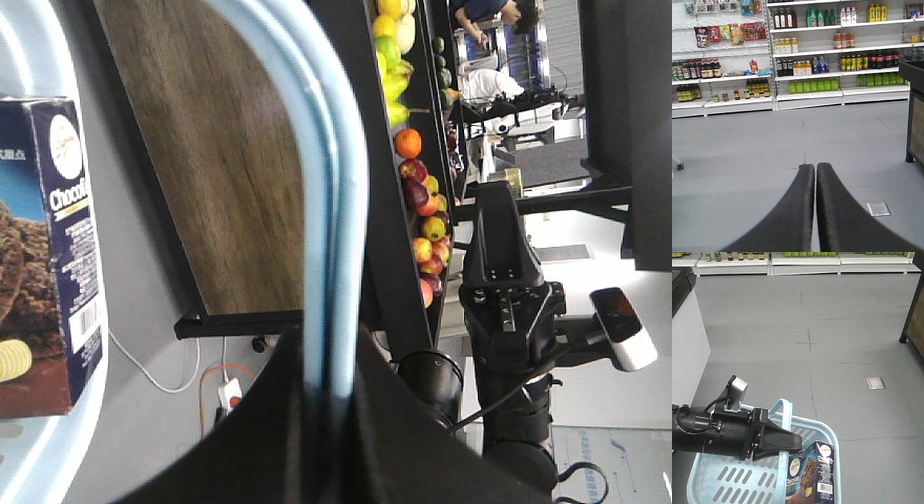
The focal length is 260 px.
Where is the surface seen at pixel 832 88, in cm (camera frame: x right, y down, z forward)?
(47.8, -53.2, 358.4)

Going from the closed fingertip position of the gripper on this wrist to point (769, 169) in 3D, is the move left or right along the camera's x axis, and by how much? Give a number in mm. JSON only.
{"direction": "left", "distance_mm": 226}

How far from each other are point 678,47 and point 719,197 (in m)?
2.631

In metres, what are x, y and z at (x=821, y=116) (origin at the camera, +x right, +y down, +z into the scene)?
(0.289, -0.117, 3.130)

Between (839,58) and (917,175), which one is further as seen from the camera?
(839,58)

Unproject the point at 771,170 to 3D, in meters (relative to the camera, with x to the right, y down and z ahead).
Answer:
(-0.202, 0.346, 2.055)

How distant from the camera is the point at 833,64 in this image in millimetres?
3657

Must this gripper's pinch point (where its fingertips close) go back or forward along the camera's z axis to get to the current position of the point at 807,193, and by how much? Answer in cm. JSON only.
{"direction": "back", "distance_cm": 3.1}

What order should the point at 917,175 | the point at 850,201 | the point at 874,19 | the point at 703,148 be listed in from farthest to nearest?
the point at 874,19 → the point at 703,148 → the point at 917,175 → the point at 850,201

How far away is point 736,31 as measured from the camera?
350.0 centimetres

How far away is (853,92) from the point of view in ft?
11.271

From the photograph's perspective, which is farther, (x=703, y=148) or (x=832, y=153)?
(x=703, y=148)

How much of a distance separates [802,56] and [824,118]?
1.044 meters

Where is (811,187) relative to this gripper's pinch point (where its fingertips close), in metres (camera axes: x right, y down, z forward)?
(-0.002, -0.004, -0.026)

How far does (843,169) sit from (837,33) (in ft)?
7.255

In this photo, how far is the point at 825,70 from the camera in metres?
3.467

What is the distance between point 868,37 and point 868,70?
47.9 cm

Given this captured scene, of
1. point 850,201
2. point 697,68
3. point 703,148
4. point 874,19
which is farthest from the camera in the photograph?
point 697,68

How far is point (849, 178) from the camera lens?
1845 millimetres

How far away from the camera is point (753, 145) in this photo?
8.346ft

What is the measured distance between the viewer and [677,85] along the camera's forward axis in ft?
12.200

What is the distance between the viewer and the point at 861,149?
2.232 m

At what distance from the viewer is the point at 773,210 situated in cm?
7.9

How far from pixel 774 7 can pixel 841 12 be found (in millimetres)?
845

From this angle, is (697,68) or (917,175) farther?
(697,68)

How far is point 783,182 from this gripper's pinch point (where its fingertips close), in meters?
1.797

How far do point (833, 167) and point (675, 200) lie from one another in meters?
1.120
